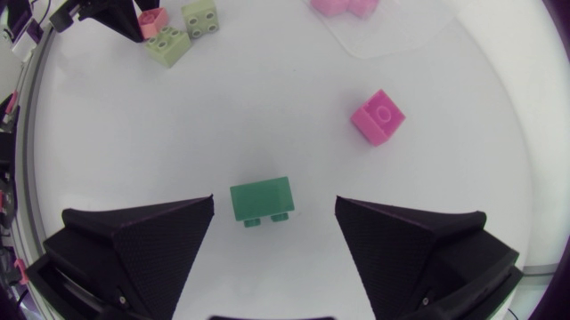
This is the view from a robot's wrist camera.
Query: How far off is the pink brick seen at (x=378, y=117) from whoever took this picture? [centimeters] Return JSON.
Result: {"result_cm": 13.6}
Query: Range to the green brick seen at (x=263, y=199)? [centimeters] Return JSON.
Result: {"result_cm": 10.3}
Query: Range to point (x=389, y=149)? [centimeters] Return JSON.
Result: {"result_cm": 15.2}
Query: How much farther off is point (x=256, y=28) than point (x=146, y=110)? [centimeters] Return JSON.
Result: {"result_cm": 3.3}
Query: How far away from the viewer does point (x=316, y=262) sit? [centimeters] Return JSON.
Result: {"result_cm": 12.4}
